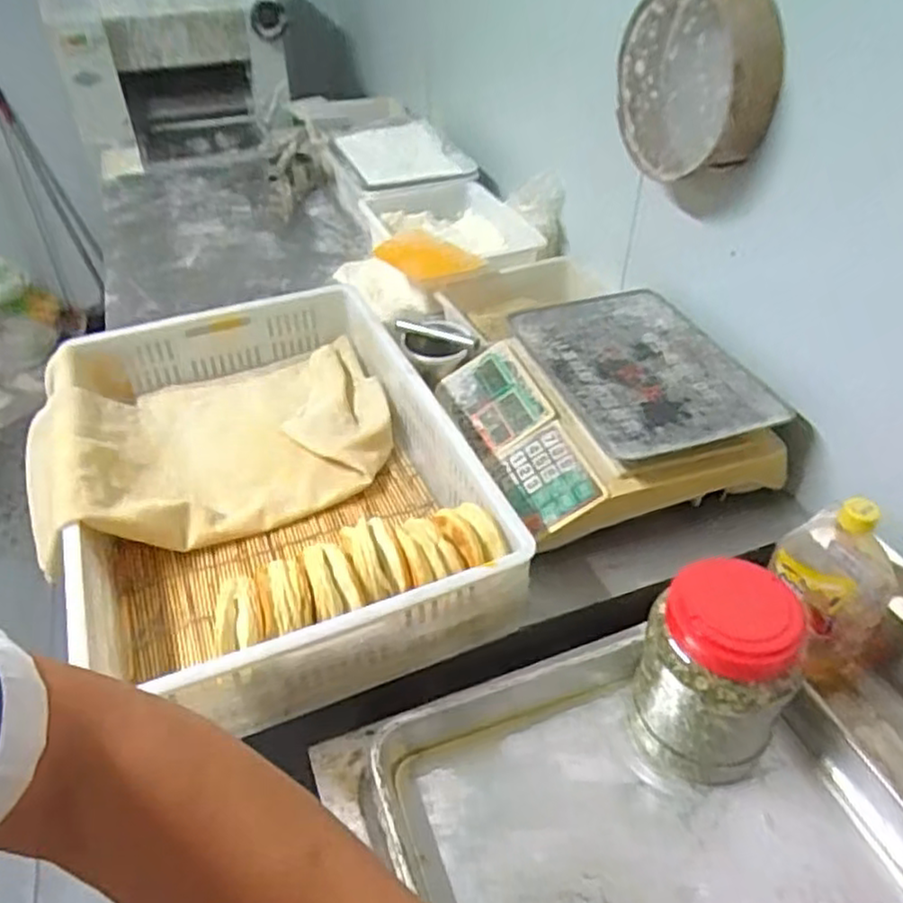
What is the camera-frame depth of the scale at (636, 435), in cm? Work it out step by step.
Edge pixels: (438, 385), (785, 482)
Real size across the line of sight ≈ 47.5 cm
Size in the image = √((785 − 438)² + (482 − 385)²) = 360 px
Focal length ≈ 710 px
Distance = focal length × real size ÷ size in the image = 710 × 47.5 ÷ 360 = 93.7 cm
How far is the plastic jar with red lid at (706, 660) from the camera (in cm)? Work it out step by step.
Edge pixels: (717, 557), (717, 785)
Real size across the line of sight ≈ 20.0 cm
Size in the image = 785 − 557 = 228 px
Distance = focal length × real size ÷ size in the image = 710 × 20.0 ÷ 228 = 62.3 cm
